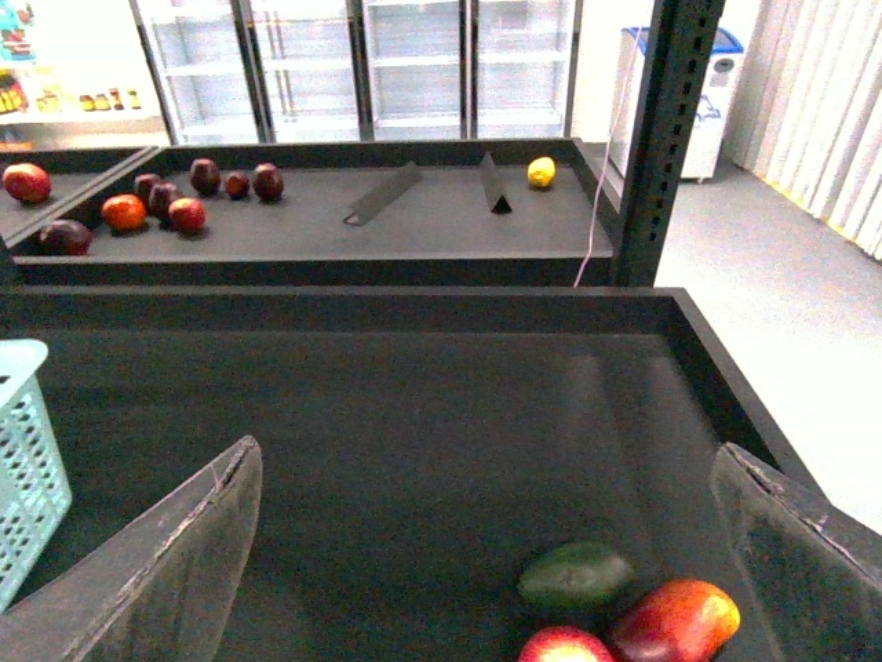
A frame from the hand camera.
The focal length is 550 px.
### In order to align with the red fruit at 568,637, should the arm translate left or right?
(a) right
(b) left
a

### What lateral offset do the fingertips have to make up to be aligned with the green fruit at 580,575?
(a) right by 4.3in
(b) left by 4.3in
a

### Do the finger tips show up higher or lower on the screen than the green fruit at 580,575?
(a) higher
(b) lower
a

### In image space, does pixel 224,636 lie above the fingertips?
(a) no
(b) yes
a

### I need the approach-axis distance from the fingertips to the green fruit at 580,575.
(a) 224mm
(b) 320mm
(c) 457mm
a

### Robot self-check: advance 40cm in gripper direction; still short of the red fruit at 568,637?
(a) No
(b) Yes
a

